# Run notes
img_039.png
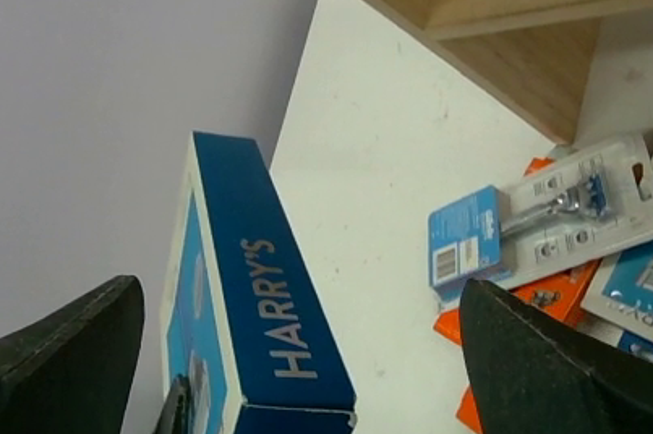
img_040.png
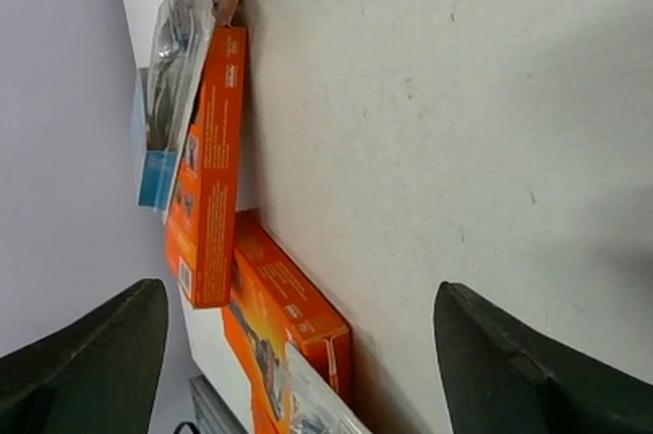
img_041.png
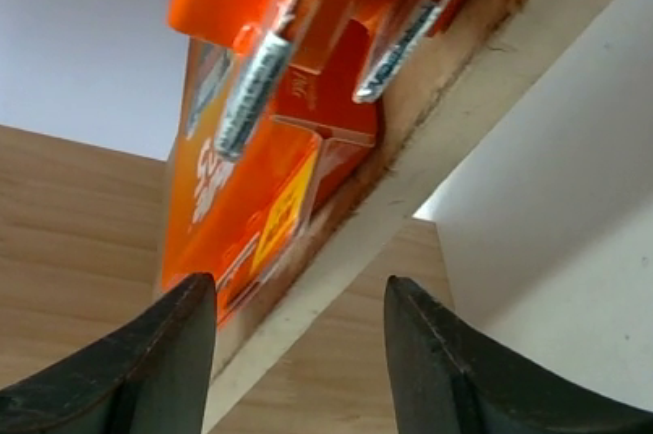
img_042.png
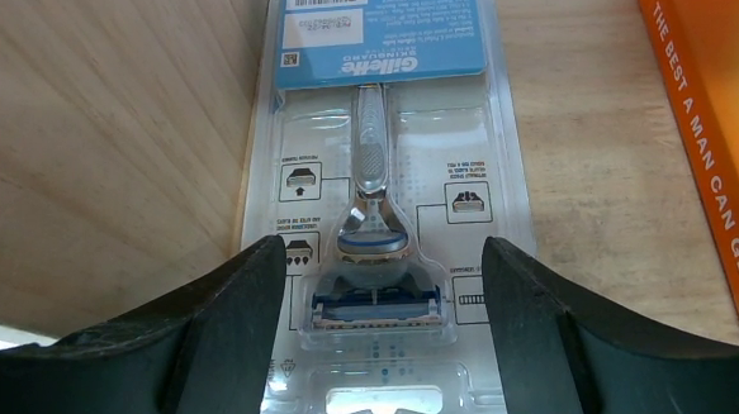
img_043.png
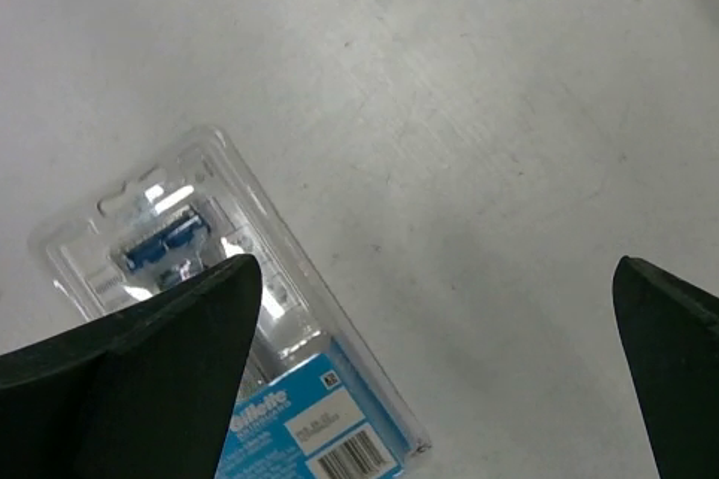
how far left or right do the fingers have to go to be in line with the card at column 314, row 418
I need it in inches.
2.1 inches left
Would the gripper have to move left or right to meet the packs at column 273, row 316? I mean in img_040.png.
left
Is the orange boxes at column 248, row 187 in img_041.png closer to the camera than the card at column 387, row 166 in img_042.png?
yep
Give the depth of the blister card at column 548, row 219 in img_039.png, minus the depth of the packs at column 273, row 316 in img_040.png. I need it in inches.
6.3 inches
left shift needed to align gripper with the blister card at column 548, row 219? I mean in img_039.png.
nope
